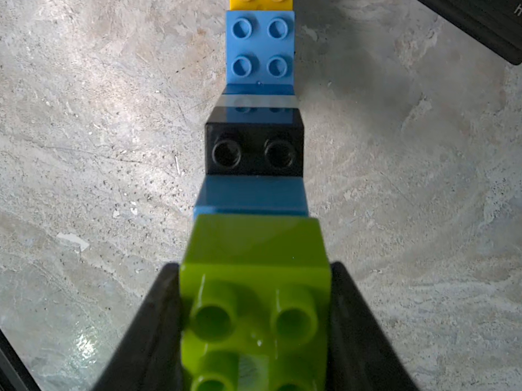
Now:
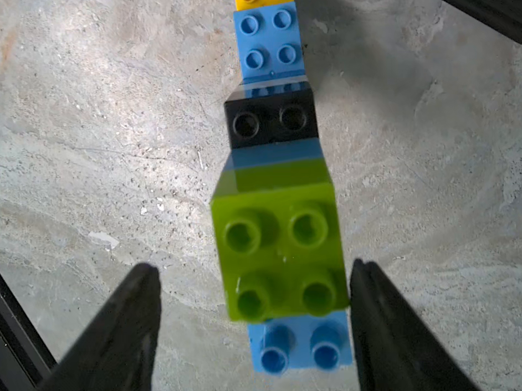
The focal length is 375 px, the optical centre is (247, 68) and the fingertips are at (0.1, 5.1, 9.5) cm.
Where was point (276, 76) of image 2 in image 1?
[263, 89]
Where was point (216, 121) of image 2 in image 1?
[196, 126]
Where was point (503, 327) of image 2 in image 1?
[472, 340]
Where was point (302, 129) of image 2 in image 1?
[288, 167]
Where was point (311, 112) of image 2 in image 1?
[299, 144]
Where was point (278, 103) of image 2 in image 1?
[264, 135]
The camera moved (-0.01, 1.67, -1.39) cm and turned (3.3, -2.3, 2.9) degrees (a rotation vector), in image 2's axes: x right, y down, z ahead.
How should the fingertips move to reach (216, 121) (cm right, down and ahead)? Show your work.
In image 1: (196, 126)
Lens distortion: small
Without the rotation = (196, 126) rotated by (-3.3, 2.3, -2.9) degrees = (214, 150)
Parallax in y = 150 - 121 = 29 px
Pixels from centre = 150 - 68 = 82 px
Depth = (focal length * move down - pixels from centre * move ahead) / parallax = (375 * 1.67 - 82 * (-1.39)) / 29 = (626.25 - (-113.98)) / 29 = 740.23 / 29 = 25.5 cm
Right of the camera ~ -2.1 cm
Down from the camera ~ 3.4 cm
From the fingertips = (right, down, depth) - fingertips = (-2.1, 3.4, 25.5) - (0.1, 5.1, 9.5) = (-2.2, -1.7, 16.0) cm
If I closed now, would that point be between the fingertips? no
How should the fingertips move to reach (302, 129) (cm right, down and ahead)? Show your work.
In image 1: (288, 167)
Lens distortion: small
Without the rotation = (288, 167) rotated by (-3.3, 2.3, -2.9) degrees = (310, 188)
Parallax in y = 188 - 129 = 59 px
Pixels from centre = 188 - 68 = 120 px
Depth = (focal length * move down - pixels from centre * move ahead) / parallax = (375 * 1.67 - 120 * (-1.39)) / 59 = (626.25 - (-166.8)) / 59 = 793.05 / 59 = 13.4 cm
Right of the camera ~ 2.0 cm
Down from the camera ~ 2.0 cm
From the fingertips = (right, down, depth) - fingertips = (2.0, 2.0, 13.4) - (0.1, 5.1, 9.5) = (1.9, -3.1, 3.9) cm
If I closed now, would that point be between the fingertips? no
